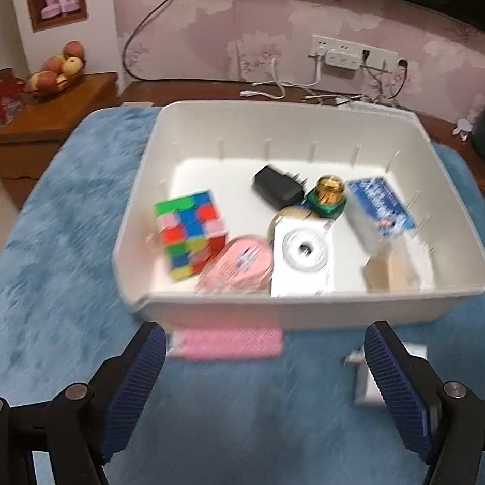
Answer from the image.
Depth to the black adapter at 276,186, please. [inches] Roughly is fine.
14 in
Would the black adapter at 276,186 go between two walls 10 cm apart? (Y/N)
Y
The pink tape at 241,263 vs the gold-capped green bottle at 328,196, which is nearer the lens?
The pink tape
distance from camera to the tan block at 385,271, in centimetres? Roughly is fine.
28 cm
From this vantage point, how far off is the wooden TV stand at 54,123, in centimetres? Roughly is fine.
76 cm
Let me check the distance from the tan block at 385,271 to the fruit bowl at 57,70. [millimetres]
1145 mm
